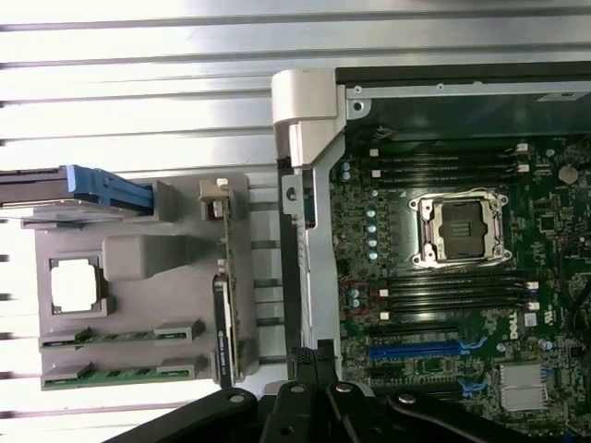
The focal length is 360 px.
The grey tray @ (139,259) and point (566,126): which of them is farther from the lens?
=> The more distant is point (566,126).
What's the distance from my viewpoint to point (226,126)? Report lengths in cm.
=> 38.1 centimetres or so.
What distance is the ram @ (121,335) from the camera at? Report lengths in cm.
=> Somewhere near 35.5 centimetres.
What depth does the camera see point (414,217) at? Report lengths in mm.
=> The depth is 363 millimetres.
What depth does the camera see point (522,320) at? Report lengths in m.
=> About 0.364 metres.
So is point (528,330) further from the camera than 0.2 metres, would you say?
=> Yes
